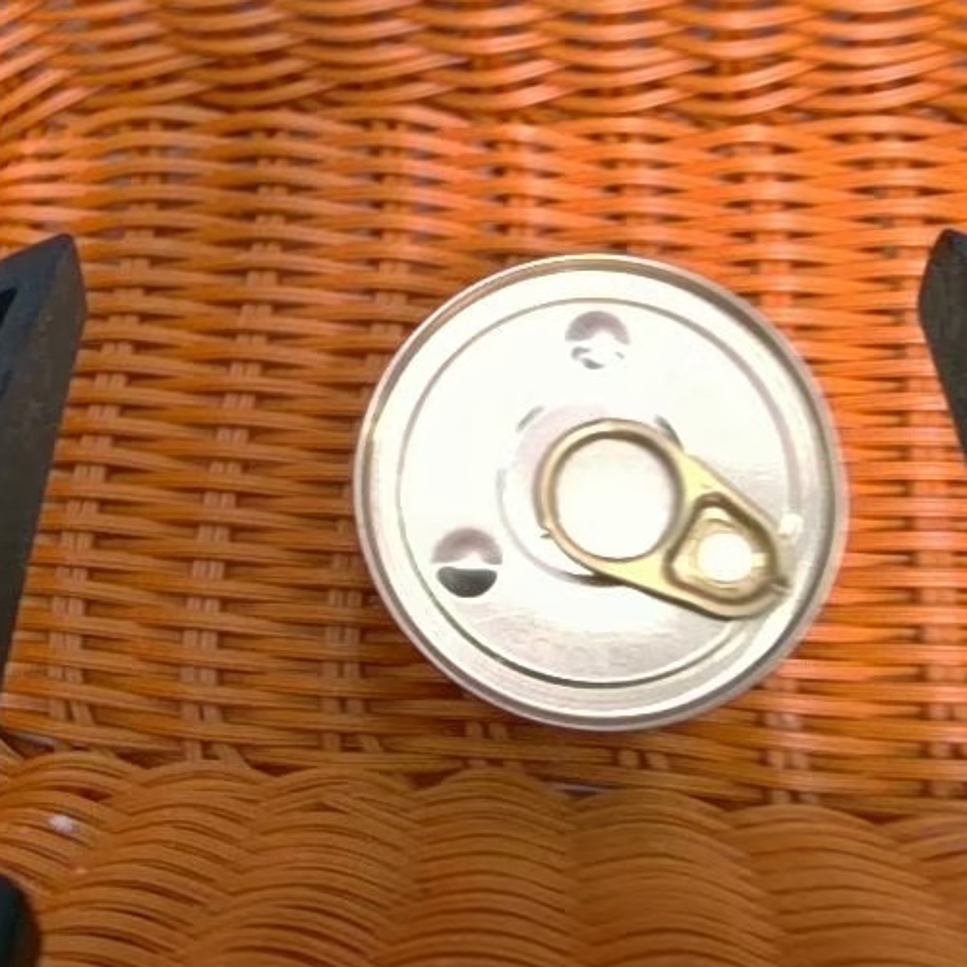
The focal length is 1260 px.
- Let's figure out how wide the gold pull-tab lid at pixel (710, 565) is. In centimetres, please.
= 2.1
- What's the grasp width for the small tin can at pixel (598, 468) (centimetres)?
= 7.2
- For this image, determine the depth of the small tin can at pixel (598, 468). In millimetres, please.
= 188
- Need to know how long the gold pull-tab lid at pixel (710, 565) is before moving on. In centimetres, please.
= 3.8
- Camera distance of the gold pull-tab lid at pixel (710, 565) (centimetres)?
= 18.3
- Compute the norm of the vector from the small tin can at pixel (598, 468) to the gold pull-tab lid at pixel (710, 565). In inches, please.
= 0.8
